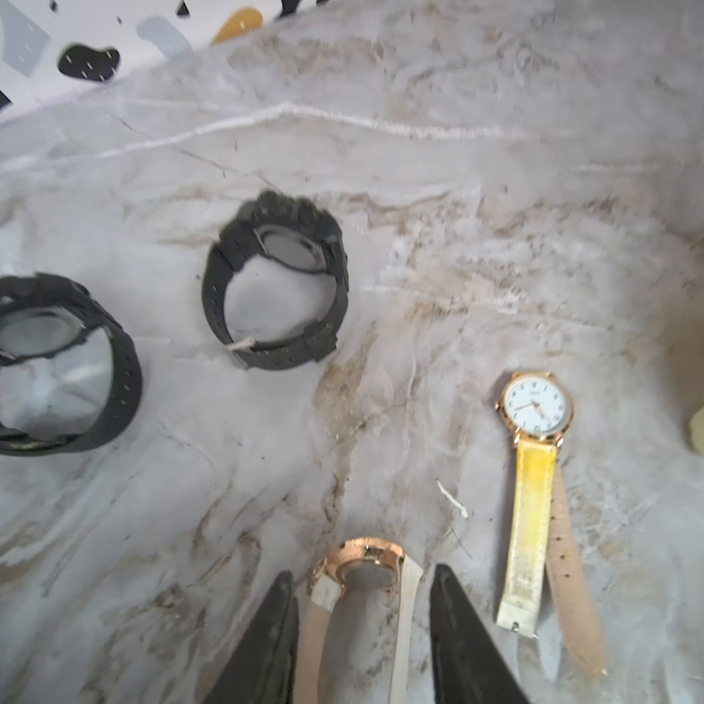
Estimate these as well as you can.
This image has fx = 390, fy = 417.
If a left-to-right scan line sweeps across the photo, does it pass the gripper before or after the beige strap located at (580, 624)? before
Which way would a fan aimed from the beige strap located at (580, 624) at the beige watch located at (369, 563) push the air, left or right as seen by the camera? left
